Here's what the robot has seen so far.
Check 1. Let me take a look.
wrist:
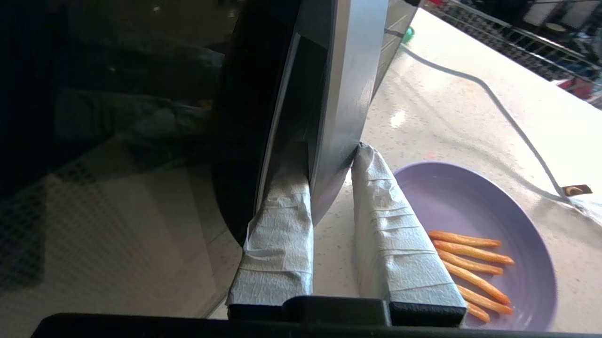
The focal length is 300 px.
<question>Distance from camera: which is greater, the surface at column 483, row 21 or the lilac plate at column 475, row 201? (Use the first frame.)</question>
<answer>The surface at column 483, row 21.</answer>
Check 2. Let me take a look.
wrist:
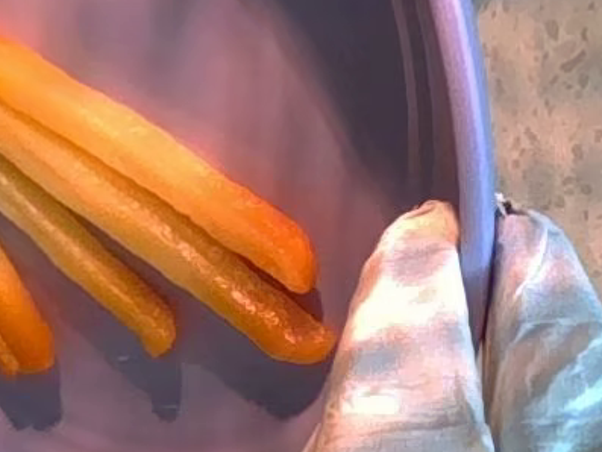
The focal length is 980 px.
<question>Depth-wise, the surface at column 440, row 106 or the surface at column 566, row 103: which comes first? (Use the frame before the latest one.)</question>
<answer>The surface at column 440, row 106.</answer>
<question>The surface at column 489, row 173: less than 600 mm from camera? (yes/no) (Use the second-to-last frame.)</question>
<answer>Yes.</answer>
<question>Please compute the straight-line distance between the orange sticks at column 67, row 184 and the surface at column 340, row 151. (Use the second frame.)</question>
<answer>Around 56 mm.</answer>
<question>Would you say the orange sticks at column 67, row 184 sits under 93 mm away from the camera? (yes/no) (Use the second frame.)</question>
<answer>No.</answer>
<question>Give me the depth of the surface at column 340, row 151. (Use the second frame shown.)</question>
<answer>Around 164 mm.</answer>
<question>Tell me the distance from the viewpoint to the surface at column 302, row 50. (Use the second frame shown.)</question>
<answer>Around 163 mm.</answer>
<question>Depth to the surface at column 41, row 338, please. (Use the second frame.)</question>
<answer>Around 212 mm.</answer>
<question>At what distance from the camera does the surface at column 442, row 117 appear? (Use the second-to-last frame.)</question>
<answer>Around 420 mm.</answer>
